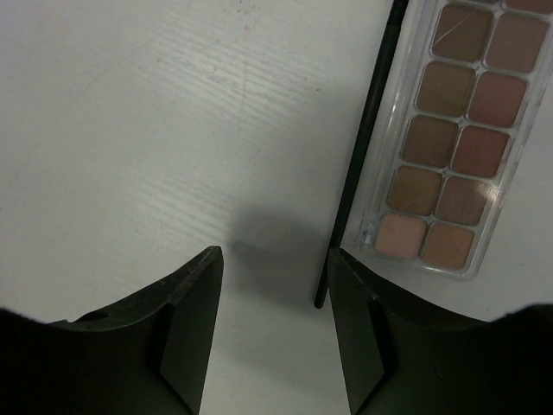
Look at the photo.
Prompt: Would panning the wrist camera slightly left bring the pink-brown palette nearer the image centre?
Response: No.

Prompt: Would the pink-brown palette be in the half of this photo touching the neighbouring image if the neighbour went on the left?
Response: No.

